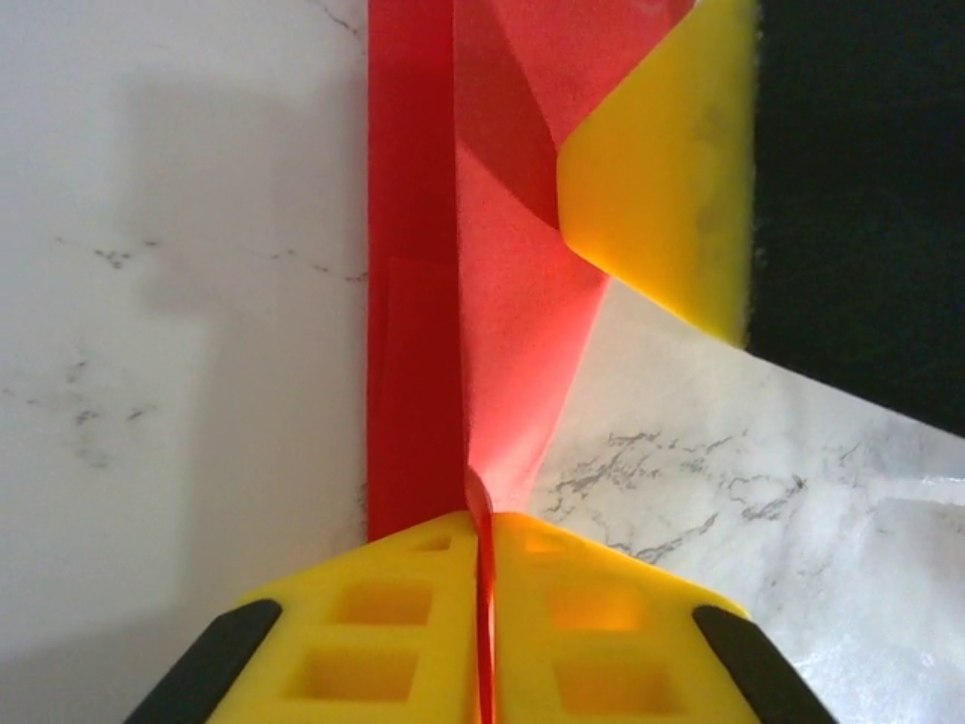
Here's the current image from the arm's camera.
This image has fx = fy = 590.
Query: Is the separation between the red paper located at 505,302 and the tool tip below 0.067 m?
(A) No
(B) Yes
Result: B
